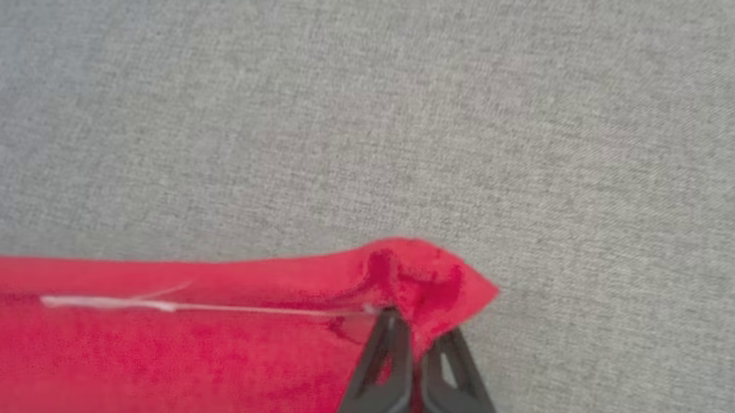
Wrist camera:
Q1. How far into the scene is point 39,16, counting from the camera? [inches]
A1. The depth is 8.8 inches.

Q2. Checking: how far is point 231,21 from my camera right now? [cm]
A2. About 20.2 centimetres.

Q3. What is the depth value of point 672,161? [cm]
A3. I'd say 15.3 centimetres.

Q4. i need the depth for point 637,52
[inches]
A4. Point 637,52 sits about 6.6 inches away.

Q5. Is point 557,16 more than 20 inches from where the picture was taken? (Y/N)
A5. N

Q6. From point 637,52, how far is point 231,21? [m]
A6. That's roughly 0.141 metres.

